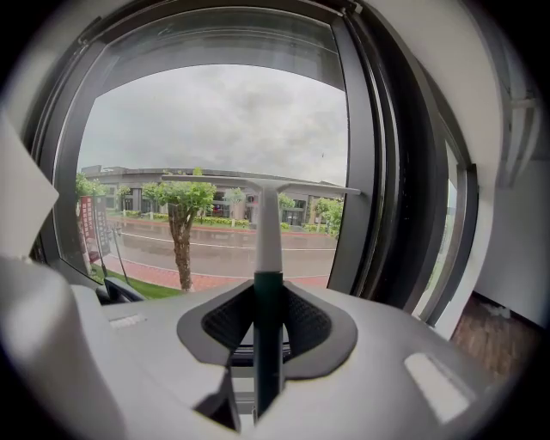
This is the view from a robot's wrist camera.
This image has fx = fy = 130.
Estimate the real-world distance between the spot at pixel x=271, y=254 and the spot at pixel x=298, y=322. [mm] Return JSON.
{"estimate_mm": 53}

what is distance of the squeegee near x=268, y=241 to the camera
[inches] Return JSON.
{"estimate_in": 4.1}

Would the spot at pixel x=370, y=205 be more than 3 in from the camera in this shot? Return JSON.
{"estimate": true}

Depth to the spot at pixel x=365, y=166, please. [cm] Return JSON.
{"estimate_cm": 14.4}

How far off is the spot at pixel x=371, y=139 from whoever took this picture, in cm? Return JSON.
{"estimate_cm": 12.9}

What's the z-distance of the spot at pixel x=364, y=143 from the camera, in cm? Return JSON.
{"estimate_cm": 14.2}

